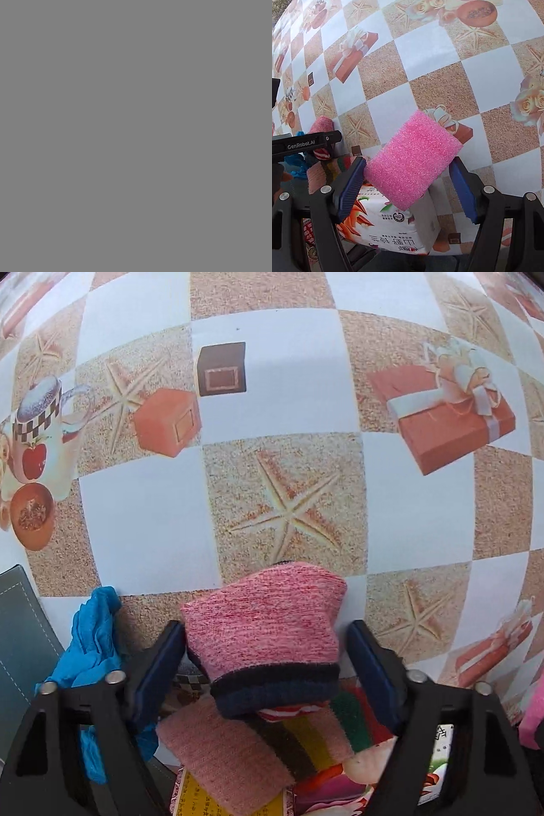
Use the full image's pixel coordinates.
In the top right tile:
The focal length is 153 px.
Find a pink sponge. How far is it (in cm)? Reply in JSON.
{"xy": [412, 160], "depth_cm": 10.8}
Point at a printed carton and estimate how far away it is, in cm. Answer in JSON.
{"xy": [396, 230], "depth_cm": 13.6}
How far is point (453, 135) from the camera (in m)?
0.169
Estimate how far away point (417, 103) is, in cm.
18.0
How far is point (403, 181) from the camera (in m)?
0.104
